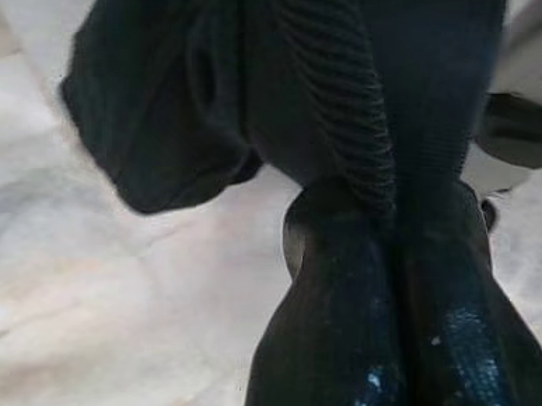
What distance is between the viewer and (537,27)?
0.308 metres

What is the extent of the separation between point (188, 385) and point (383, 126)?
0.677 metres

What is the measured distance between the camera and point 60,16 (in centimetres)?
75.2

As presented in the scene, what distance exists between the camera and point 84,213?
2.350 feet

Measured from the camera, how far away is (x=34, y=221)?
70.8 cm

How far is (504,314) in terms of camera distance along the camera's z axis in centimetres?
6.4

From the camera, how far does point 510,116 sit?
37.5cm

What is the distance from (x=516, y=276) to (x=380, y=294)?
78.4cm

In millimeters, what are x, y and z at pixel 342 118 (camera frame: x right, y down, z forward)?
(10, -11, 74)

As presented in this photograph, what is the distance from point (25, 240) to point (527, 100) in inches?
23.18

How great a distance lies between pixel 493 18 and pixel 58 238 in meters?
0.684

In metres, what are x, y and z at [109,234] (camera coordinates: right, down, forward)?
(-0.198, 0.039, 0.720)

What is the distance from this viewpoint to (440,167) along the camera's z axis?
99mm

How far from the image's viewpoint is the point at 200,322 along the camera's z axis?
71.2 cm

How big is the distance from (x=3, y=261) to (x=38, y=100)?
0.663 feet

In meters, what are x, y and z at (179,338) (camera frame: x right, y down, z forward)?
(-0.110, 0.166, 0.708)

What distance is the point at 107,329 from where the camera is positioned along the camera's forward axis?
0.705m
